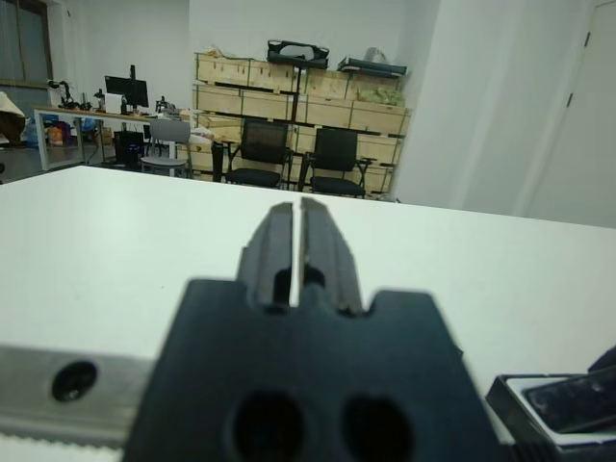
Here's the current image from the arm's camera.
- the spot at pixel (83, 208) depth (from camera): 0.4 metres.
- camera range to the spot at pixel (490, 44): 2.1 metres.
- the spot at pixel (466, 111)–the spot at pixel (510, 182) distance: 0.7 metres.
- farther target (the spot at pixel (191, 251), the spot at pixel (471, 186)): The spot at pixel (471, 186).
